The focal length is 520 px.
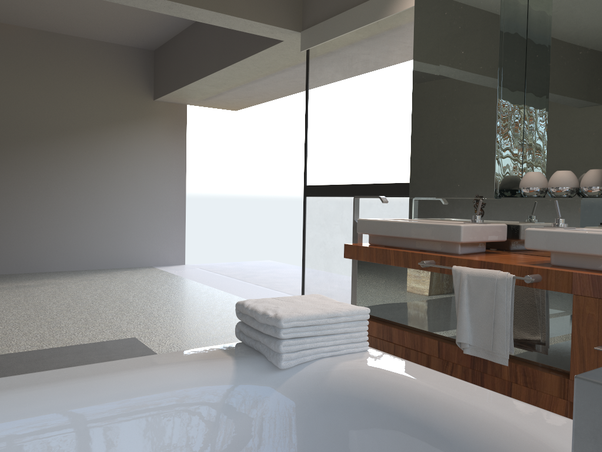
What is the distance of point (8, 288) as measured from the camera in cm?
534

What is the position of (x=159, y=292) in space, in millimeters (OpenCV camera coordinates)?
(-1437, 728, 5276)

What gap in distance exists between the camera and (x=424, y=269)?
252 centimetres

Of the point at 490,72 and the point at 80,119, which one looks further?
the point at 80,119

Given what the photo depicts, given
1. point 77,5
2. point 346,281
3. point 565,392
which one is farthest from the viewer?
point 346,281

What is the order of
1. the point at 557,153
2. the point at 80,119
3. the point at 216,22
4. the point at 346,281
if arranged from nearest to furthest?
the point at 557,153
the point at 216,22
the point at 80,119
the point at 346,281

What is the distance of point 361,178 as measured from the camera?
6223 millimetres

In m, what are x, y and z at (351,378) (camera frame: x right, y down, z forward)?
(0.13, 0.41, 1.38)

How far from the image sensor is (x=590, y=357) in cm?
187

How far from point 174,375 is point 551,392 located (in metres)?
1.46

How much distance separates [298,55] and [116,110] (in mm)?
3220

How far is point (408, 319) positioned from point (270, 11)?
2658 mm

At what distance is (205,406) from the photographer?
1.34 meters

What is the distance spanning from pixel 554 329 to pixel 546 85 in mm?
1358

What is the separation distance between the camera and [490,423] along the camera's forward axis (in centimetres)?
108

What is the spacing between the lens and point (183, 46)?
6.32 metres

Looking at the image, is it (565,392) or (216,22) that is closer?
(565,392)

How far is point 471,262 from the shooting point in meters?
2.29

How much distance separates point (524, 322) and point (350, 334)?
991 millimetres

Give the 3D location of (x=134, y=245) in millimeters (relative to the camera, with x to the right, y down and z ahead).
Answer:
(-2296, 343, 7181)

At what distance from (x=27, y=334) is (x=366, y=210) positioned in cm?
375

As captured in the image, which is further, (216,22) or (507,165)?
(216,22)

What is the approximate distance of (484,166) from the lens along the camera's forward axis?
109 inches
